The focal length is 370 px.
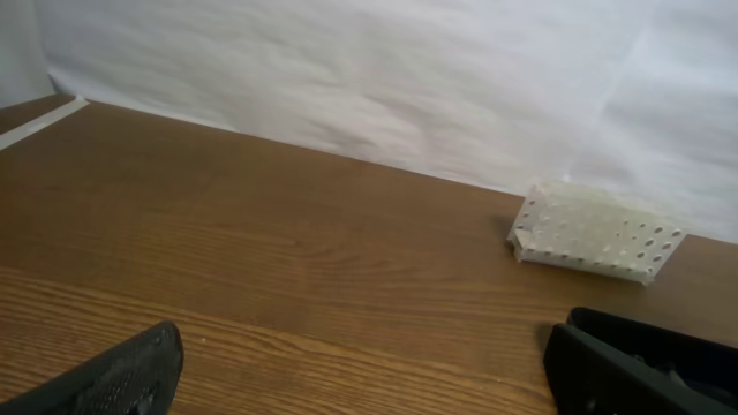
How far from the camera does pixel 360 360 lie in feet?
0.97

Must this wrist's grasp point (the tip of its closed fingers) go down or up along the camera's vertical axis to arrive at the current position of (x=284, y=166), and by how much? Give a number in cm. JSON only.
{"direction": "up", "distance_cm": 9.9}

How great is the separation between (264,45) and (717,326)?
687 mm

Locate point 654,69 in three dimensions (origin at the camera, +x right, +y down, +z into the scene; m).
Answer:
(0.417, -0.197, 0.526)

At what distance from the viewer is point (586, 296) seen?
0.43 m

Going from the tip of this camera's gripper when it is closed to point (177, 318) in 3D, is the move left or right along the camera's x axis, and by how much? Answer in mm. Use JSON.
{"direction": "left", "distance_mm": 147}

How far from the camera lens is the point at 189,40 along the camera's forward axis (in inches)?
22.81

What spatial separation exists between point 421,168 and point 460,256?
22.6cm

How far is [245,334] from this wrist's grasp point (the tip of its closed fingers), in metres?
0.23

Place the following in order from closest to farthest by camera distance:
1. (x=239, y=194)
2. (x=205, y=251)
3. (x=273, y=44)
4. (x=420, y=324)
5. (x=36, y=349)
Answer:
(x=36, y=349), (x=420, y=324), (x=205, y=251), (x=239, y=194), (x=273, y=44)

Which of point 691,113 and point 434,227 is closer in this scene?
point 434,227

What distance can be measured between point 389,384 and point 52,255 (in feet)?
1.03

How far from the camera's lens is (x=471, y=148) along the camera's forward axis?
23.94 inches

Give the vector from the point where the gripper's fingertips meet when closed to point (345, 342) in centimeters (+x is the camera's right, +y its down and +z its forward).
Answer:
(-1.3, 7.5, 21.2)

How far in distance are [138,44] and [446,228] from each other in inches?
22.03

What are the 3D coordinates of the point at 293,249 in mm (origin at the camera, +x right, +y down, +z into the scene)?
(-72, 44, 399)

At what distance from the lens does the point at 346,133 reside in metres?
0.62

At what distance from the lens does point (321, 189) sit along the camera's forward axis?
52.3 centimetres

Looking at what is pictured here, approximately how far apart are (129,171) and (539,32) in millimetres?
580

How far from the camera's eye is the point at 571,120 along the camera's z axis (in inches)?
22.47

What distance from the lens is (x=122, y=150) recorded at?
516mm

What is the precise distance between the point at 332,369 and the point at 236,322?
88 millimetres

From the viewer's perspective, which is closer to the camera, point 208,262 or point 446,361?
point 446,361

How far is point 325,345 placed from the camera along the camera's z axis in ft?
0.99

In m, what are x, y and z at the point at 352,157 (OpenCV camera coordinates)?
(-0.015, -0.088, 0.642)

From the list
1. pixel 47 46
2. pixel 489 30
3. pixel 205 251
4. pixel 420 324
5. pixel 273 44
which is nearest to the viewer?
pixel 420 324

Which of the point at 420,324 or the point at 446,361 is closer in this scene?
the point at 446,361
